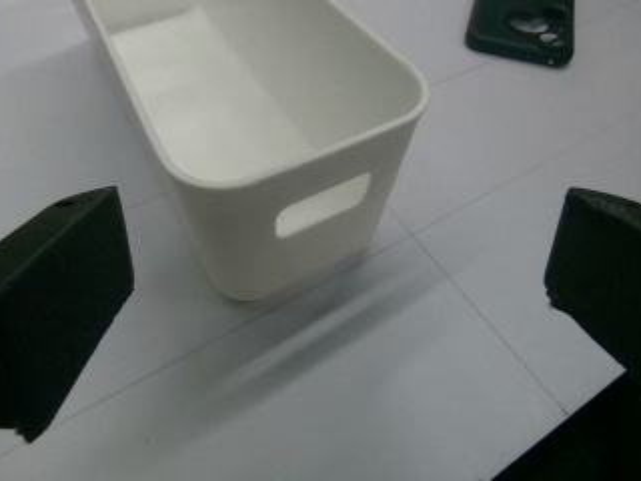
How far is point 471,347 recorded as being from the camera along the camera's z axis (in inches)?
7.98

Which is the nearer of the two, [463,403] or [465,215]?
[463,403]

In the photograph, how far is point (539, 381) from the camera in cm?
19.5

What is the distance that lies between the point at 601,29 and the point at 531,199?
0.680 ft

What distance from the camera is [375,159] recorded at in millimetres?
154

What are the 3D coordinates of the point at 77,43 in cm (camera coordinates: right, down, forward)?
(-18.1, -14.7, 31.7)

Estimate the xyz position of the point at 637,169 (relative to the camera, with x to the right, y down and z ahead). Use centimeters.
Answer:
(19.6, -4.4, 27.1)

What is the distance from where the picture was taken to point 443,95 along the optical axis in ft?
0.989

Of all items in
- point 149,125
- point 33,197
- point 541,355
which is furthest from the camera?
point 33,197

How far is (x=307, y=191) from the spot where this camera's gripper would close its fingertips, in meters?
0.041

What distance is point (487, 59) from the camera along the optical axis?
0.326m

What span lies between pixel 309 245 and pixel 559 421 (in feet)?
0.429

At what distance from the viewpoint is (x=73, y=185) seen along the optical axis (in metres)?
0.244

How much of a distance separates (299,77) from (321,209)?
2.96 inches

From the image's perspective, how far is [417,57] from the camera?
0.324m

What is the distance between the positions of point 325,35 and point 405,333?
14.4 cm

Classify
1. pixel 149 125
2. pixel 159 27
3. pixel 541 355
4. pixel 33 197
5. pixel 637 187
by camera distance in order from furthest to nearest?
pixel 159 27 → pixel 637 187 → pixel 33 197 → pixel 541 355 → pixel 149 125

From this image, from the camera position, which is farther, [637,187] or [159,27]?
[159,27]

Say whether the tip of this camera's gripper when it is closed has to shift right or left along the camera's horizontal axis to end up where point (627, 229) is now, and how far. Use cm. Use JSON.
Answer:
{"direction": "right", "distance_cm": 4.9}

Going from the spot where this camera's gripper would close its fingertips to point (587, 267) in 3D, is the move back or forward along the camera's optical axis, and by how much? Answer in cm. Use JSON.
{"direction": "back", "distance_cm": 2.5}

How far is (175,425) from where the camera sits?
0.177 metres

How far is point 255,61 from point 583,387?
265mm

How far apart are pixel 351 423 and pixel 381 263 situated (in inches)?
3.17

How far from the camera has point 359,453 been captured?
17.5 cm

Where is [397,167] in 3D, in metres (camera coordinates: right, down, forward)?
(0.030, -0.028, 0.170)

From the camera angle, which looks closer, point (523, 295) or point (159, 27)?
point (523, 295)

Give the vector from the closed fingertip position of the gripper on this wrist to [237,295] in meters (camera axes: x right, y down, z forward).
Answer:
(-0.040, 0.029, 0.087)
